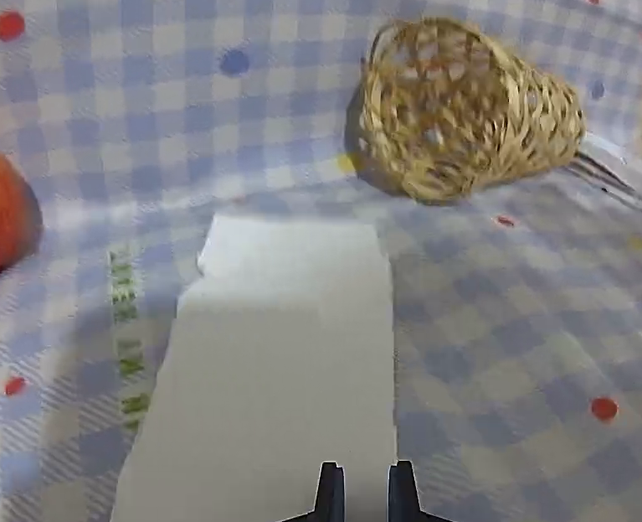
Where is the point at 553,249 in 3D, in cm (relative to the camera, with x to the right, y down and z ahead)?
(11.4, -0.9, 23.8)

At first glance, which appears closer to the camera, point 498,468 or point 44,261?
point 498,468

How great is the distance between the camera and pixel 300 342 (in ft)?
0.552

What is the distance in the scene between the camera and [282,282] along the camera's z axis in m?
0.194

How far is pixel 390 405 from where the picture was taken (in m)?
0.149

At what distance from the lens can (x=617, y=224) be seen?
28.1cm

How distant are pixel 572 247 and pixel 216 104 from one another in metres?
0.197

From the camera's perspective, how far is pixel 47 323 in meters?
0.186

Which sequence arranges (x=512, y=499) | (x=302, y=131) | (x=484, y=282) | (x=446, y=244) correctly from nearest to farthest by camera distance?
1. (x=512, y=499)
2. (x=484, y=282)
3. (x=446, y=244)
4. (x=302, y=131)

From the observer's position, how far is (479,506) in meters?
0.121

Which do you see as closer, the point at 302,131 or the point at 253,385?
the point at 253,385

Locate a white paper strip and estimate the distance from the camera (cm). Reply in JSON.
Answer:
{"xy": [275, 385], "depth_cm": 15.3}

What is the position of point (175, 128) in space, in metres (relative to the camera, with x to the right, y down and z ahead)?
(-0.075, -0.070, 0.255)

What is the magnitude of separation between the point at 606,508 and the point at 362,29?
0.840ft

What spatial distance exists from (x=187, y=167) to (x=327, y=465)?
20.2 cm

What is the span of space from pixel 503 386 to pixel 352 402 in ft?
0.171

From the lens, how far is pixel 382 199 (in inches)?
10.48

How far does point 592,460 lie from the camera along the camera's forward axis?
0.442 feet
